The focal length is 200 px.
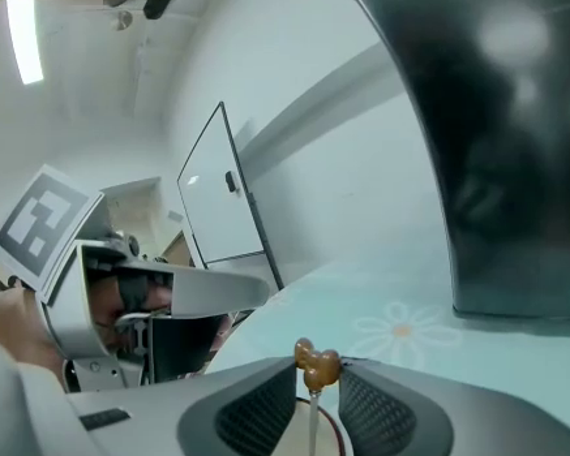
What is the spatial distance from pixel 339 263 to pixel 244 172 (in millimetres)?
1192

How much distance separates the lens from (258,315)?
453mm

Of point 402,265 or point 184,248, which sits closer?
point 402,265

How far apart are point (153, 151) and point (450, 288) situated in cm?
330.5

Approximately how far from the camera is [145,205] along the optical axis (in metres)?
5.549

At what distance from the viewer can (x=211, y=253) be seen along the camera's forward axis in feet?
5.512

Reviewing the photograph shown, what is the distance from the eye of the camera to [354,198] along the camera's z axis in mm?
917

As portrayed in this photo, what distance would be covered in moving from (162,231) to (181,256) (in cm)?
141.2

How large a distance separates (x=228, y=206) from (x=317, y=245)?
23.15 inches

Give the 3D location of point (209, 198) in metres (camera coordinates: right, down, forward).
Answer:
(-0.538, -0.215, 1.407)

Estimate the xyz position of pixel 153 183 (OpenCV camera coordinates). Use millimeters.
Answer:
(-1871, -680, 2642)

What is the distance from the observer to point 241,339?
37.6cm

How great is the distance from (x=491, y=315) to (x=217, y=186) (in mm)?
1365

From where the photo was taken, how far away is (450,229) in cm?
16.1

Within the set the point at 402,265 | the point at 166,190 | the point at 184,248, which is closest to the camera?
the point at 402,265

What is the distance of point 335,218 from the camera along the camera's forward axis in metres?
1.023

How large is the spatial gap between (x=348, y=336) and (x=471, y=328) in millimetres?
171

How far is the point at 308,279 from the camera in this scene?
0.592 metres

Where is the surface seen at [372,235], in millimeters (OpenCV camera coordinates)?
(413, 26, 880)

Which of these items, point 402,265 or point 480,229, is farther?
point 402,265

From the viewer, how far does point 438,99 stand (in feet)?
0.458

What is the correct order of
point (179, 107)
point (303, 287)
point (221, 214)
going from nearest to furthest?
point (303, 287)
point (221, 214)
point (179, 107)
